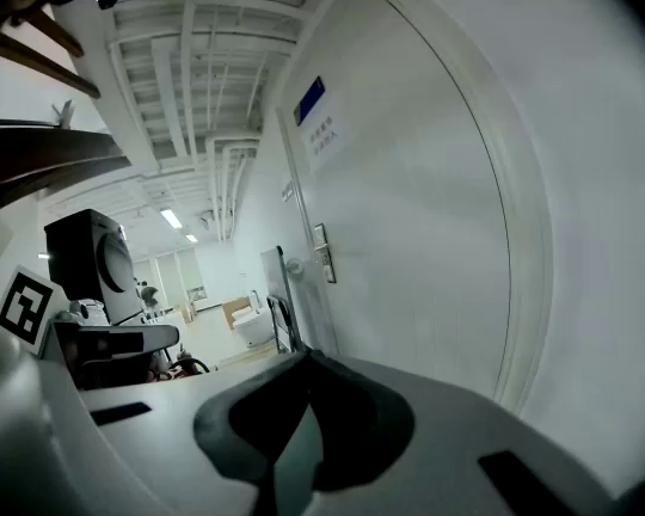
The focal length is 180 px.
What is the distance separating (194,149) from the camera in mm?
1349

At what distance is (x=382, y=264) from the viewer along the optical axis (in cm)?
67.0

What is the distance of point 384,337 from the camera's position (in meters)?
0.737

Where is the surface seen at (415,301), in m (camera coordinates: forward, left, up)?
(0.579, -0.320, -0.148)

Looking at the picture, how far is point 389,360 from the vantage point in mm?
727

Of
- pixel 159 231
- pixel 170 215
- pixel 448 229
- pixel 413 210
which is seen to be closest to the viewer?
pixel 448 229

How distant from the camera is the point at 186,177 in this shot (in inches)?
82.06

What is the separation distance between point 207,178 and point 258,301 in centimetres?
239.1

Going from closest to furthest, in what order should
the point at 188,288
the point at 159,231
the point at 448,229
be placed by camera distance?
the point at 448,229 → the point at 159,231 → the point at 188,288

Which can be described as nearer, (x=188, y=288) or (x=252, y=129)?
(x=252, y=129)

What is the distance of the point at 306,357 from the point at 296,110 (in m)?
1.200

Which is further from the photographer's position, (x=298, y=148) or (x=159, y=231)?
(x=159, y=231)

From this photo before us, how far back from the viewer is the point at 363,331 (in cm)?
85.0

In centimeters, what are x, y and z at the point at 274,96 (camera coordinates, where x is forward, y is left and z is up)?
(106.7, 34.5, 122.0)

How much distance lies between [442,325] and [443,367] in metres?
0.166

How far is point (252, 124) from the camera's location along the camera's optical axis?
1410 millimetres

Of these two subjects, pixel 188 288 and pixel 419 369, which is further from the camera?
pixel 188 288

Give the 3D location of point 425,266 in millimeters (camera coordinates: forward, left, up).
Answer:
(525, -323, -27)

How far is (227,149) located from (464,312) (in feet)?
6.980

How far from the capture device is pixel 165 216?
2.503 metres

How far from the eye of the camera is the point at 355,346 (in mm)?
940

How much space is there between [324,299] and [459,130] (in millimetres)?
1022

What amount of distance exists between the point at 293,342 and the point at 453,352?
1061 mm
